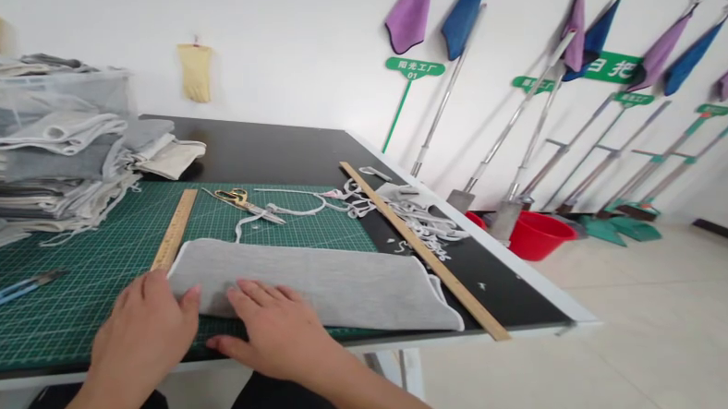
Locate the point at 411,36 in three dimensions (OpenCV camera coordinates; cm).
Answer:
(21.3, -98.8, 117.0)

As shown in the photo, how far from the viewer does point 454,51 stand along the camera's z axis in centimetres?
131.0

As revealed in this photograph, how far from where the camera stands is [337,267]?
0.480m

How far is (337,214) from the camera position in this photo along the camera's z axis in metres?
0.638

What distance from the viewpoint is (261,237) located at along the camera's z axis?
50.6 centimetres

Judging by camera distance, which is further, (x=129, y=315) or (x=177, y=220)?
(x=177, y=220)

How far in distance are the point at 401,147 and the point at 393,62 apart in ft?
1.952

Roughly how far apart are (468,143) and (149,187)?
164.7cm

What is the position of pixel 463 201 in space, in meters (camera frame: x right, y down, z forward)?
(0.569, -0.040, 1.856)

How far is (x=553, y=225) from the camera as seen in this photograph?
2155mm

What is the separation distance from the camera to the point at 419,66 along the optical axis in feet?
4.408

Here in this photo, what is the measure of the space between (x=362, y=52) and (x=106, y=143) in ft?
3.970

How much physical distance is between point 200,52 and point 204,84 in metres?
0.169

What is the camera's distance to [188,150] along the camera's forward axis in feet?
2.281

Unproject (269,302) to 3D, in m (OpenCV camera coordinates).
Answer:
(-0.110, 0.146, 0.338)

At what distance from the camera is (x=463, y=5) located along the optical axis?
114.8 centimetres

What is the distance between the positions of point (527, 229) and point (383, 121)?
4.400 feet

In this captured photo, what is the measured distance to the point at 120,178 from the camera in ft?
1.799

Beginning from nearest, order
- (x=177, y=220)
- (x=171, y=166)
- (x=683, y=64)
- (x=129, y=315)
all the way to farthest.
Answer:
(x=129, y=315), (x=177, y=220), (x=171, y=166), (x=683, y=64)

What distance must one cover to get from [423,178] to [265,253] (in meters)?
1.460

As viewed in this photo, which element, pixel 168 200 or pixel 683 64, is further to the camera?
pixel 683 64

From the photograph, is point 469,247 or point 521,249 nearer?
point 469,247

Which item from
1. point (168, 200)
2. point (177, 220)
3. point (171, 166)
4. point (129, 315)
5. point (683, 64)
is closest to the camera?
point (129, 315)
